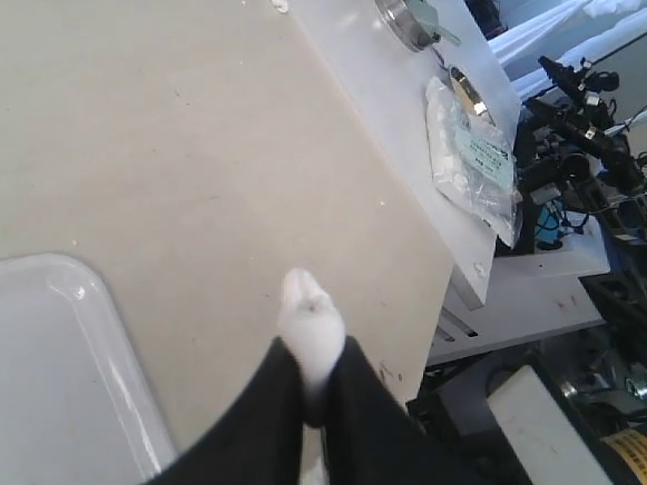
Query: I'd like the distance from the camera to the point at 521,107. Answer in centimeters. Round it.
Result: About 216 centimeters.
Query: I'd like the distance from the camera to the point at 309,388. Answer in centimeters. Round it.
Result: About 10 centimeters.
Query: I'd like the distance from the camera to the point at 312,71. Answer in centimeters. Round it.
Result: About 74 centimeters.
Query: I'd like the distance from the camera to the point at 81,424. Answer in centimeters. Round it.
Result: About 30 centimeters.
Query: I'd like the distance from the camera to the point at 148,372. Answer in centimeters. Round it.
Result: About 34 centimeters.
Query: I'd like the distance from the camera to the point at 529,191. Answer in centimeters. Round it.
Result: About 143 centimeters.
